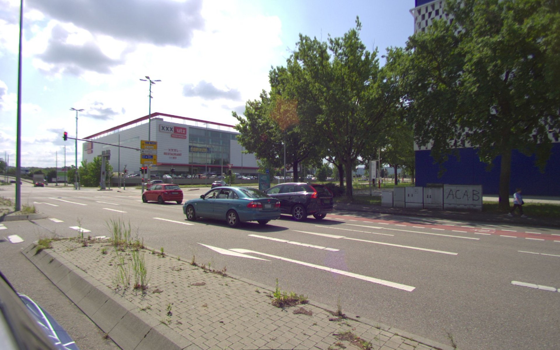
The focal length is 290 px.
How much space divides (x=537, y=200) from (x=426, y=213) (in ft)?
45.9

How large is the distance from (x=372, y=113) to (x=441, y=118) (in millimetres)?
4597

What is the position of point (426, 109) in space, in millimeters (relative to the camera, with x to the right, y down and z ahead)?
(8731, -3648, 16848)

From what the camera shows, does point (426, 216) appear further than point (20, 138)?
Yes

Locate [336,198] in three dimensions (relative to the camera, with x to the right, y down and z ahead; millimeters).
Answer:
(2579, 1002, 12414)

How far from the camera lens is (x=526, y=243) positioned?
840cm

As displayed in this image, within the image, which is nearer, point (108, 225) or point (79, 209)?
point (108, 225)

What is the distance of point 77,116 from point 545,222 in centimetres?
6447

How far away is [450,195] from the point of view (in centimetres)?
1840

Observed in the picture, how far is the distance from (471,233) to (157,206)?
1772 centimetres

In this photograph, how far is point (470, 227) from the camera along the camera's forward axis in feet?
39.2

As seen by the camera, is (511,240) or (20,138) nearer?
(511,240)

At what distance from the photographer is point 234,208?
9998mm

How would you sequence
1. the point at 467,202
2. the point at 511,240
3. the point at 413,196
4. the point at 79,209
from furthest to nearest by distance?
the point at 413,196
the point at 467,202
the point at 79,209
the point at 511,240

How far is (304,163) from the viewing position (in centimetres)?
4035

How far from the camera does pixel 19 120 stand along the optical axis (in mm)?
12734

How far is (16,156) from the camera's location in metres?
12.7

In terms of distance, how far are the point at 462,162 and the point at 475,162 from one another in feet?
3.69

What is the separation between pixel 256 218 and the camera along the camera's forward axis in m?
9.35

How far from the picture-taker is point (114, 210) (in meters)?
15.8

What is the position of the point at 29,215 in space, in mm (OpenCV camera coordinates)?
(-9540, 1551, 11250)

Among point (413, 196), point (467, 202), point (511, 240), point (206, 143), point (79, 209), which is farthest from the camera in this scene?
point (206, 143)

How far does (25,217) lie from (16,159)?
334cm
